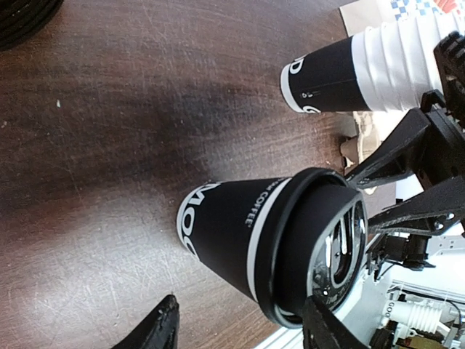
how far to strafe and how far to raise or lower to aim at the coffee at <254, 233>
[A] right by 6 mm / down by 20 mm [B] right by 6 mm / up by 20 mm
[B] right by 6 mm / up by 20 mm
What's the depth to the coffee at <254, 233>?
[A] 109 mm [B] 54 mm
[A] 109 mm
